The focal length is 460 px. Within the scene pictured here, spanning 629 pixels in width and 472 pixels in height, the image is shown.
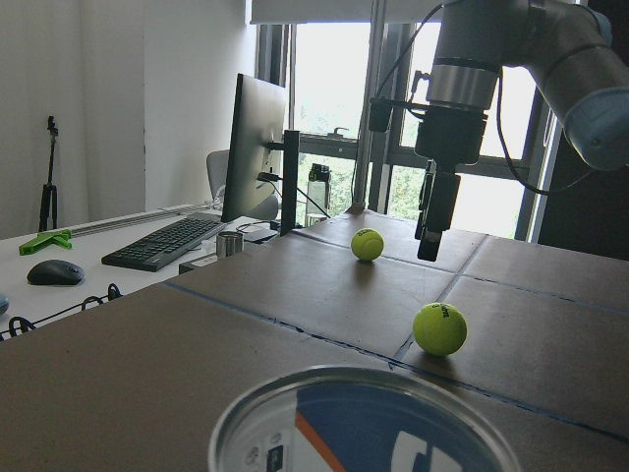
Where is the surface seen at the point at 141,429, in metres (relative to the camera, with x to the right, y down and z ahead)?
(-0.158, 0.173, 0.414)

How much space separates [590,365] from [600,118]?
0.339 meters

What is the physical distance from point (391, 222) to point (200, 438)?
0.983 m

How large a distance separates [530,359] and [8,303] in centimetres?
85.5

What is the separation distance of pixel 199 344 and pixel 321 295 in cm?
24.3

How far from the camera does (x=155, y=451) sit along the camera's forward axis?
0.389m

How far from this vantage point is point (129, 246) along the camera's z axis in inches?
46.17

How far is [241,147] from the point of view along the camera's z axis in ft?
3.304

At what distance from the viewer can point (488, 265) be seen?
99.7 cm

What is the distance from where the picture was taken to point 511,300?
0.808 meters

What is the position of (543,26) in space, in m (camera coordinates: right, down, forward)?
(0.240, -0.223, 0.478)

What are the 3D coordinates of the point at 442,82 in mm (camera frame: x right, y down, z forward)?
(133, -163, 475)

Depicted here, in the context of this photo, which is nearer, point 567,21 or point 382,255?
point 567,21

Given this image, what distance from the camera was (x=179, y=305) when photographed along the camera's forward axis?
668mm

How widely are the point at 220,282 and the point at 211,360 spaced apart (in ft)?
0.791

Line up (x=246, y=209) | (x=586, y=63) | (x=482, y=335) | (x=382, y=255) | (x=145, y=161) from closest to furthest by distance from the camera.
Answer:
(x=586, y=63), (x=482, y=335), (x=382, y=255), (x=246, y=209), (x=145, y=161)

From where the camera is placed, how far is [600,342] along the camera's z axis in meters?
0.672

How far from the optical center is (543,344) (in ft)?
2.131

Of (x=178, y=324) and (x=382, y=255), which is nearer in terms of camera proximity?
(x=178, y=324)

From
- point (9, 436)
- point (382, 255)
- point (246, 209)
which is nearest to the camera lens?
point (9, 436)

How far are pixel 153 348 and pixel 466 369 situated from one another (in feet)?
1.258

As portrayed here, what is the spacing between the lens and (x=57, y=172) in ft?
8.097

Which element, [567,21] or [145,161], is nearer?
[567,21]
